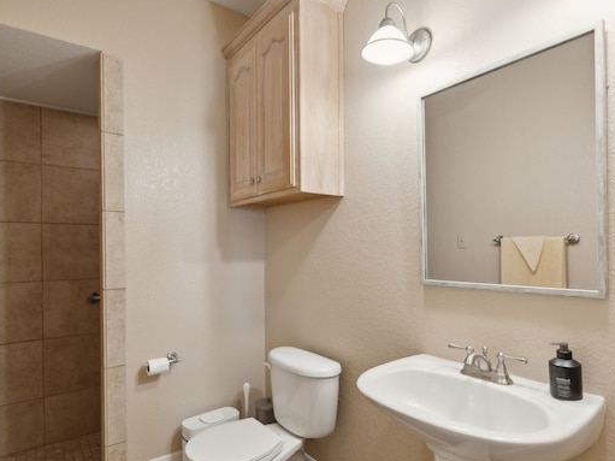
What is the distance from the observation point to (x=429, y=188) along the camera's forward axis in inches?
58.6

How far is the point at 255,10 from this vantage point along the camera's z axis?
237 centimetres

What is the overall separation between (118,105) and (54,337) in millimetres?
1613

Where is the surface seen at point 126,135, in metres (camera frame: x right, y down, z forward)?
(-0.93, -0.49, 1.95)

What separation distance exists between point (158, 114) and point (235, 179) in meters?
0.53

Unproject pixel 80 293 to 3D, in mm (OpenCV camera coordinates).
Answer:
(-1558, 430, 2573)

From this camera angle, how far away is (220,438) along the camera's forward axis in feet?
5.51

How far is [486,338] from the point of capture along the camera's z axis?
51.1 inches

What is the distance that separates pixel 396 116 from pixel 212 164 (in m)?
1.14

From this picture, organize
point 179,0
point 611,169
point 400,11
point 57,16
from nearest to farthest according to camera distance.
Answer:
1. point 611,169
2. point 400,11
3. point 57,16
4. point 179,0

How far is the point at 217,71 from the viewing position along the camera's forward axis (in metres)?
2.28

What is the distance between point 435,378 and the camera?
1297mm

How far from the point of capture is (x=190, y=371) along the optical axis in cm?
213

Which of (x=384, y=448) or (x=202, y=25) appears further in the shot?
(x=202, y=25)

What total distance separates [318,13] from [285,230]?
1.11m

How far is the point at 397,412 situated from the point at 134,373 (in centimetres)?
148

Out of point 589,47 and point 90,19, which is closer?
point 589,47

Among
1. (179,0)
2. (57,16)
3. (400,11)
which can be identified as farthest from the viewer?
(179,0)

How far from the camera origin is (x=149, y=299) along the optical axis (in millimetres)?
2009

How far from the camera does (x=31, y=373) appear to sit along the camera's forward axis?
2384mm

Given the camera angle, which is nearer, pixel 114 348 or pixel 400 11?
pixel 400 11

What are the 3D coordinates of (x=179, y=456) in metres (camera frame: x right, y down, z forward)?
(-0.71, 1.25, 2.07)

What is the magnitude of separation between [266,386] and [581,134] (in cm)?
209
